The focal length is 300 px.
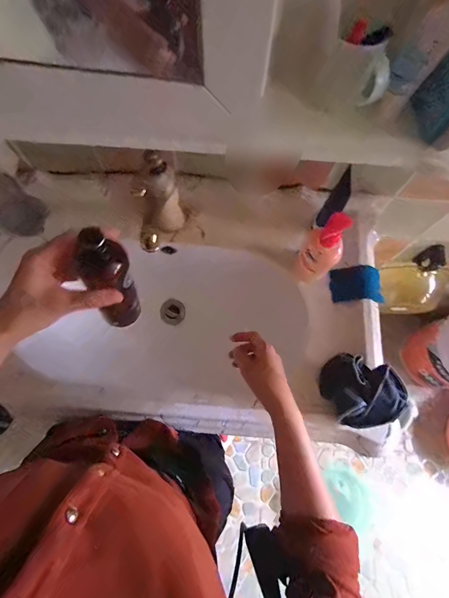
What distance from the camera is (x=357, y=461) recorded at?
1.216 metres

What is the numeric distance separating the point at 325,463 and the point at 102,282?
1.260m

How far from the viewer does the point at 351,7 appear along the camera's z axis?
11.23 inches

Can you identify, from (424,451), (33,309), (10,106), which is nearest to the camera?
(33,309)

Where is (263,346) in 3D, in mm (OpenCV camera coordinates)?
(58, 71, 449)

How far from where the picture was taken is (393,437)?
3.989 ft

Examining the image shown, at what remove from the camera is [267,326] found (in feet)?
2.922

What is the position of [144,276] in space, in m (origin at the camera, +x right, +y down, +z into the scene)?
(-0.208, -0.058, 0.787)

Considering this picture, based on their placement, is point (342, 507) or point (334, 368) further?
point (342, 507)

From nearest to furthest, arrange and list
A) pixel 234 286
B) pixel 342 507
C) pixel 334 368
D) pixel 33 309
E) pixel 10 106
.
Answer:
pixel 33 309 → pixel 10 106 → pixel 334 368 → pixel 234 286 → pixel 342 507

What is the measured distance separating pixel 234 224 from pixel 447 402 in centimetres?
125.2

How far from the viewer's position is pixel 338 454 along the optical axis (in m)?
1.233

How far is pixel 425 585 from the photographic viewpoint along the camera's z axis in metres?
1.120

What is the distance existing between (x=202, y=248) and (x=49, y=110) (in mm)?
460

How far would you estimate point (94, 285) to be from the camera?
304 millimetres

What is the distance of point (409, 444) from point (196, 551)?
50.93 inches

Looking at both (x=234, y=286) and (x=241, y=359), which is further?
(x=234, y=286)

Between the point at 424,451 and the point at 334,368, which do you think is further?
the point at 424,451

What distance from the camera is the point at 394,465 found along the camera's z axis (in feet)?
3.909

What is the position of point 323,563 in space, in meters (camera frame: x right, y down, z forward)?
(0.098, 0.261, 0.298)

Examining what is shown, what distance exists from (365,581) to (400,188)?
139.5cm

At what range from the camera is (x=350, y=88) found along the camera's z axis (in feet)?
1.080

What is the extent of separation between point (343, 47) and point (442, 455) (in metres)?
1.512
